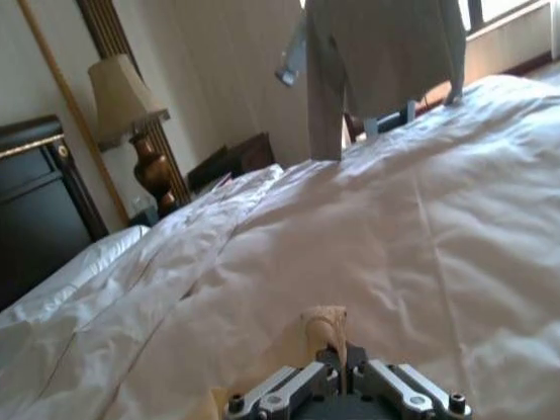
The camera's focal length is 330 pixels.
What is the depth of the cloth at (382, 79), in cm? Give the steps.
Actual size ≈ 56.5 cm
Edge pixels: (307, 79), (463, 79)
Apparent size = 463 − 307 = 156 px
Depth = focal length × actual size ÷ apparent size = 330 × 56.5 ÷ 156 = 119.5 cm
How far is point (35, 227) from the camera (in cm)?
155.5
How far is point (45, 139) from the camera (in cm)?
165.8
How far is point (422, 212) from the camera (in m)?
0.664
